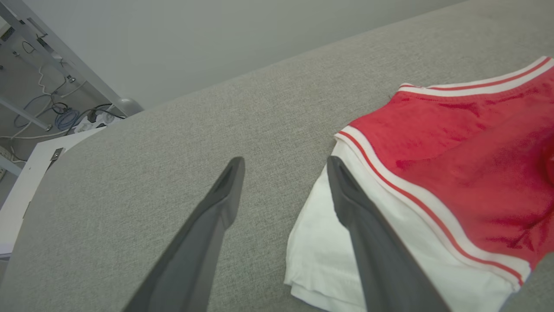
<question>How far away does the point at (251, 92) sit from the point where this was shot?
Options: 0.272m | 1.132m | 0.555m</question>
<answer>0.272m</answer>
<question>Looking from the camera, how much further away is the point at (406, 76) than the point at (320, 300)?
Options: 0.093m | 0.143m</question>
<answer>0.093m</answer>
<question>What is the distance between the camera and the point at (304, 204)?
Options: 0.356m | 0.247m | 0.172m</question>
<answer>0.172m</answer>
